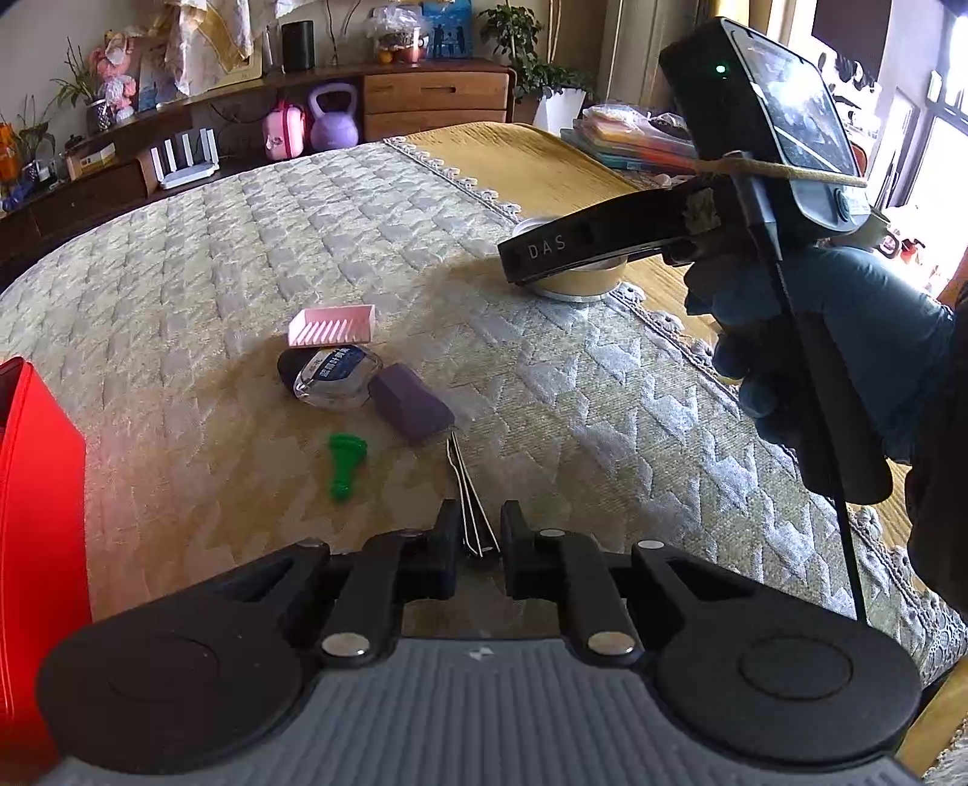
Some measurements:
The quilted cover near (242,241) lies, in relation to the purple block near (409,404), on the left side of it in the image.
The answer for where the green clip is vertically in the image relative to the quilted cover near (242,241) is down.
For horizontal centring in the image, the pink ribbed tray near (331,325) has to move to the right.
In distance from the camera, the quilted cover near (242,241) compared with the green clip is farther.
